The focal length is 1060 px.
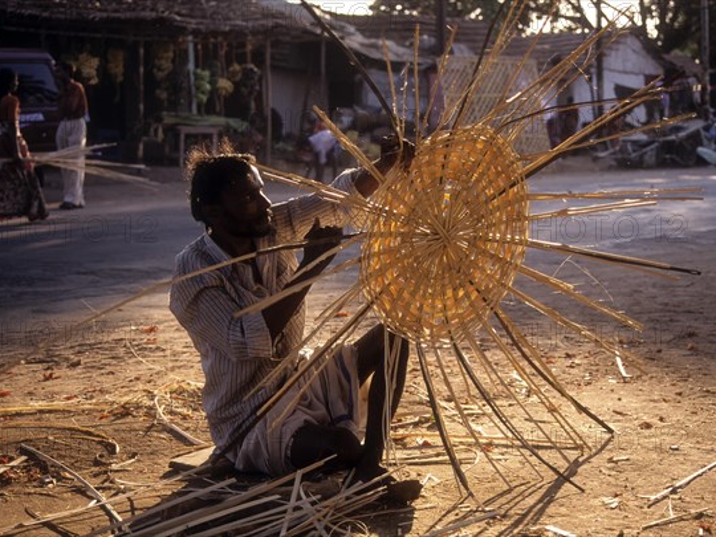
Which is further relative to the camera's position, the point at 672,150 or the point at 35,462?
the point at 672,150

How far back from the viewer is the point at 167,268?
26.6 ft

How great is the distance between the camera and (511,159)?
2739mm

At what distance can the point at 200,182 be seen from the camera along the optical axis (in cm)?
315

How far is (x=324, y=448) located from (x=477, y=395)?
1.36 m

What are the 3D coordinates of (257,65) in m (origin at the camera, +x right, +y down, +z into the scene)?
(-2.14, -4.33, 22.73)

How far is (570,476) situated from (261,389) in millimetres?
1022

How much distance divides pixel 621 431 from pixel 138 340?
2.81m

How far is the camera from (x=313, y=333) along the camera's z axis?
2.53 meters

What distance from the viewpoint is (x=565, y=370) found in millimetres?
4825

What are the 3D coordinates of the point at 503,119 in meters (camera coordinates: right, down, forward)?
(0.39, -0.40, 2.84)

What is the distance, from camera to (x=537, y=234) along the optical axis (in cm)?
1022

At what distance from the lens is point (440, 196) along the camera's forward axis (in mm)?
2728

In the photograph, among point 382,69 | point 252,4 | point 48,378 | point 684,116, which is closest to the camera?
point 684,116

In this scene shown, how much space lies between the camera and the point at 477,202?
2.72m

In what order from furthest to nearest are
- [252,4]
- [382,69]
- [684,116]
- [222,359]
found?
[382,69], [252,4], [222,359], [684,116]

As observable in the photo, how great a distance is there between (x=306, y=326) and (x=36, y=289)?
7.71ft

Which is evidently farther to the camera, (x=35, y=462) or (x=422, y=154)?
(x=35, y=462)

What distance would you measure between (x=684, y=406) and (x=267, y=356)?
1.93 m

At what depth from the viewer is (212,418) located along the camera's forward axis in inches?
132

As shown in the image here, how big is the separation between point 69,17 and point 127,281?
9945 mm

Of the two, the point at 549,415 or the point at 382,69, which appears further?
the point at 382,69

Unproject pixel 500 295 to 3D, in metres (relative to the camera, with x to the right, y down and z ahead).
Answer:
(0.36, 0.07, 2.72)
